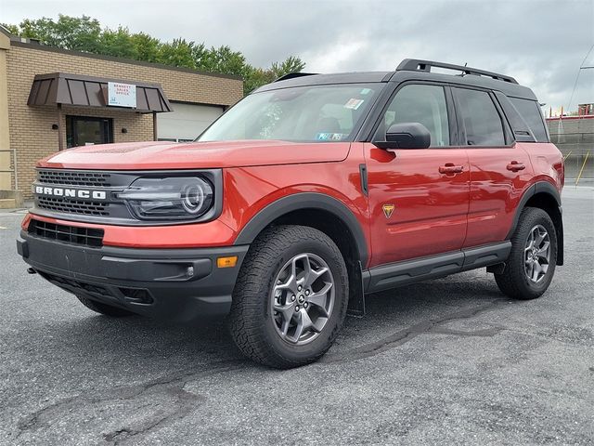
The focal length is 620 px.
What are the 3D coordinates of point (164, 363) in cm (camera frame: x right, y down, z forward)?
(-79, 84, 373)

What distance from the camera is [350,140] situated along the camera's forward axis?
4.04 metres

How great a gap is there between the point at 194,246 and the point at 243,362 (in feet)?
3.08

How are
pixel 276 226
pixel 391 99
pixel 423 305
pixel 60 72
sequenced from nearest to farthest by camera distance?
pixel 276 226, pixel 391 99, pixel 423 305, pixel 60 72

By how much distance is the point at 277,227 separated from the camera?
143 inches

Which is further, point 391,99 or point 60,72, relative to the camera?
point 60,72

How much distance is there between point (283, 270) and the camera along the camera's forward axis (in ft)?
11.7

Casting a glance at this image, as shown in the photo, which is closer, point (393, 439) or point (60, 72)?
point (393, 439)

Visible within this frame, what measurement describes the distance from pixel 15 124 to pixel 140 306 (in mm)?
16627

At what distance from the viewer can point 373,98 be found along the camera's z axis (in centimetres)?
429

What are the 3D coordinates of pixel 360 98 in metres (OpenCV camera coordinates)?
(0.45, -0.87, 4.36)

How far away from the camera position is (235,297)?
3406 millimetres

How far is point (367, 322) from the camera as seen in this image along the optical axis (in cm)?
471

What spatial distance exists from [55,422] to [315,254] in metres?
1.64

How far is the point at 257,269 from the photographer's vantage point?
340cm

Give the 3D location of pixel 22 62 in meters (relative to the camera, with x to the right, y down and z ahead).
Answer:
(-7.91, -4.62, 17.95)

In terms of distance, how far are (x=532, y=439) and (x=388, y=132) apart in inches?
80.8

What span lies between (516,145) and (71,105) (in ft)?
51.5

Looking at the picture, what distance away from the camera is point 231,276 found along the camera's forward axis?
10.8ft

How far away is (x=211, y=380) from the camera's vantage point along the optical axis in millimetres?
3447

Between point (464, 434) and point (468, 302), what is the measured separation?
2.82 meters

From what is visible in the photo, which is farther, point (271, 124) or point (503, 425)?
point (271, 124)

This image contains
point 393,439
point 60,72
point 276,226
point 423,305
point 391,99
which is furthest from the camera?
point 60,72
